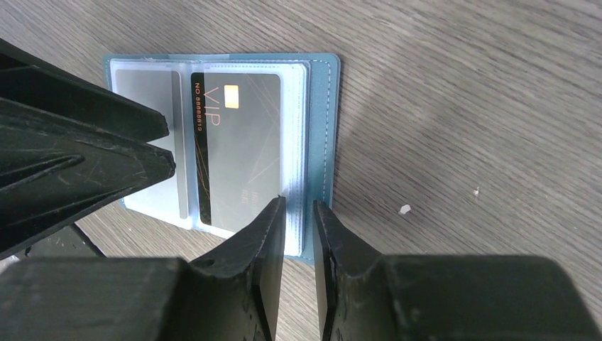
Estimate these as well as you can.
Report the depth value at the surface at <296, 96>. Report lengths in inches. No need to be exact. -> Around 6 inches.
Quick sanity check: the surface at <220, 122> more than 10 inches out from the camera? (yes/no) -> No.
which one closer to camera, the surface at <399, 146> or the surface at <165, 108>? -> The surface at <399, 146>.
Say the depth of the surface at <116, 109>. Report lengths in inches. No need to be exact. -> Around 6 inches.
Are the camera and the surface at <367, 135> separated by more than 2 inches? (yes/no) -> Yes.
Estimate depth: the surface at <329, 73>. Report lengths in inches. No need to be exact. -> Around 5 inches.
